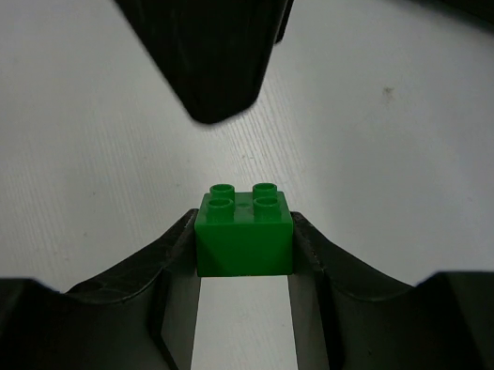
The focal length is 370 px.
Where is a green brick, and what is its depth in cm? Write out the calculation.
Location: (243, 229)
Endpoints: (195, 231), (292, 229)
Size in pixels = √((292 - 195)² + (231 - 229)²) = 97 px
True size ≈ 3.1 cm
Distance = focal length · true size / size in pixels = 370 · 3.1 / 97 = 11.8 cm
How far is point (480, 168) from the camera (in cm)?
39.5
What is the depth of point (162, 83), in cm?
36.0
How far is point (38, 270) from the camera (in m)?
0.30
